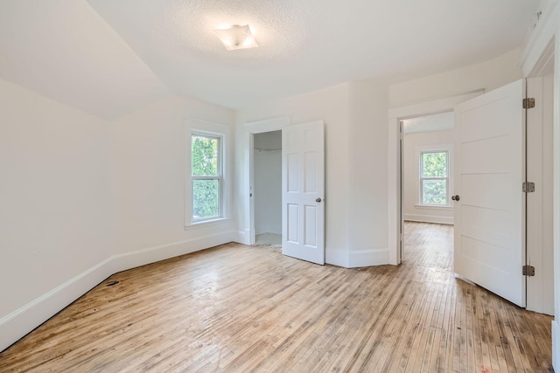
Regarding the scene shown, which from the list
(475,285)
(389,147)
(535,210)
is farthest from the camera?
(389,147)

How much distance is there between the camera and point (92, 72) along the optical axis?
2.24 metres

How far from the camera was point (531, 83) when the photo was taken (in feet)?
7.22

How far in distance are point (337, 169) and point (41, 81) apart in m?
3.07

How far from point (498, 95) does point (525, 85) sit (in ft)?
0.72

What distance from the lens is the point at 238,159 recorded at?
466 centimetres

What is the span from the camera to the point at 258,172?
5.41m

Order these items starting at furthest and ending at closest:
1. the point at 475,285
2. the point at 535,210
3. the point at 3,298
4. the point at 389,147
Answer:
the point at 389,147 > the point at 475,285 > the point at 535,210 > the point at 3,298

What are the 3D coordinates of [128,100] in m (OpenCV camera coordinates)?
(-1.79, -1.01, 3.00)

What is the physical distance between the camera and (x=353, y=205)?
132 inches

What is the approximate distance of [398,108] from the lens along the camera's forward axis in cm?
338

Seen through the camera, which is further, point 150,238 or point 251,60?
point 150,238

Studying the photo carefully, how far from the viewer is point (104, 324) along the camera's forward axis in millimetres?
2041

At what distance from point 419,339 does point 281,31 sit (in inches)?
104

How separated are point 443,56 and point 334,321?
2.79 metres

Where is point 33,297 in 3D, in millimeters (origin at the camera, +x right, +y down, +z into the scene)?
(-1922, 867, 1989)

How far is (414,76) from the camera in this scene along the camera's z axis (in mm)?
3127

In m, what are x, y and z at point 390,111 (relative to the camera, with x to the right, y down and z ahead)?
(1.49, -1.02, 3.44)

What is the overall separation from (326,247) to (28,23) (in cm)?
349

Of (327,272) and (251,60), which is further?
(327,272)

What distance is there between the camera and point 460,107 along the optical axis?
286 centimetres

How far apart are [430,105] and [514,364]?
265cm

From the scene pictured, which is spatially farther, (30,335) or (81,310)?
(81,310)
